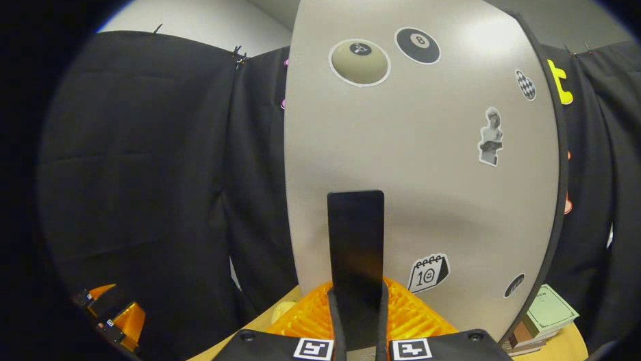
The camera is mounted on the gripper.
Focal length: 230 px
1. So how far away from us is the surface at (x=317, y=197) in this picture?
0.142 m
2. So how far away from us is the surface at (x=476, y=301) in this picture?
0.150 m
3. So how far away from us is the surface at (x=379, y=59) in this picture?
0.137 m
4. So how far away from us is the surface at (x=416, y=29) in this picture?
0.135 m
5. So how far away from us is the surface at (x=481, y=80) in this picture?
0.139 m
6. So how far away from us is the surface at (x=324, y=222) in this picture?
0.141 m
